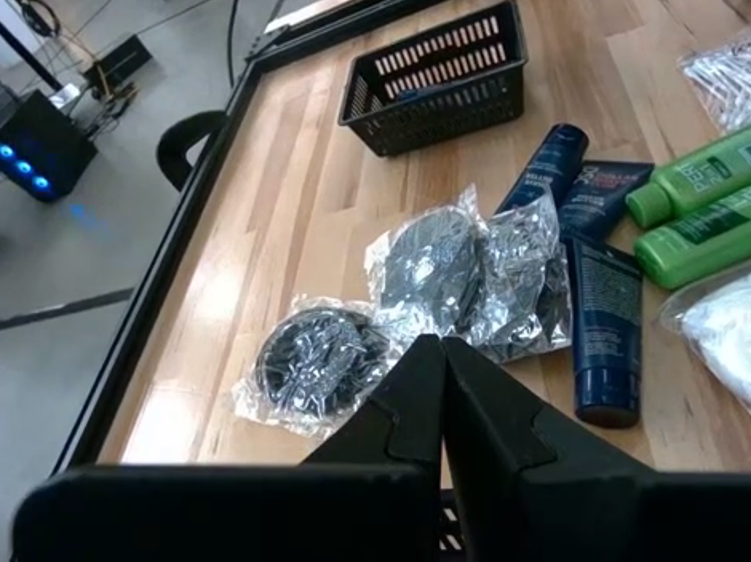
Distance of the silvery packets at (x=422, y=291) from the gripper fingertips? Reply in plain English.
The Euclidean distance from the gripper fingertips to the silvery packets at (x=422, y=291) is 210 millimeters.
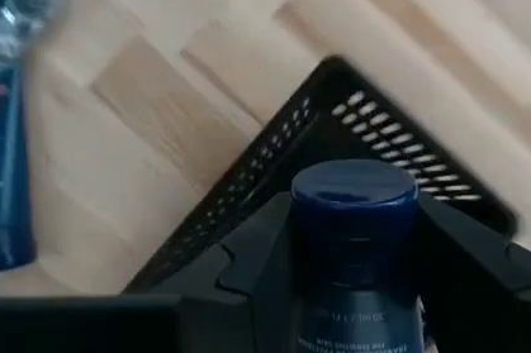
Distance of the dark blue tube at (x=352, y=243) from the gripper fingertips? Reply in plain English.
The Euclidean distance from the gripper fingertips to the dark blue tube at (x=352, y=243) is 26 millimeters.
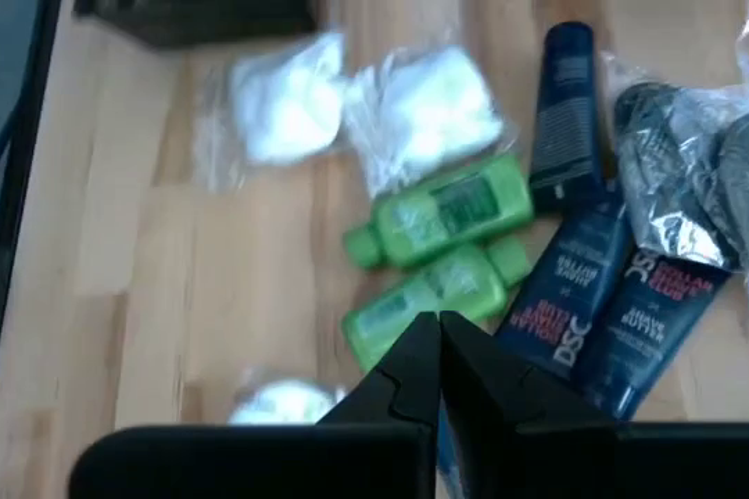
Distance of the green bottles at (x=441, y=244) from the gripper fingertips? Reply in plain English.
The Euclidean distance from the gripper fingertips to the green bottles at (x=441, y=244) is 126 millimeters.
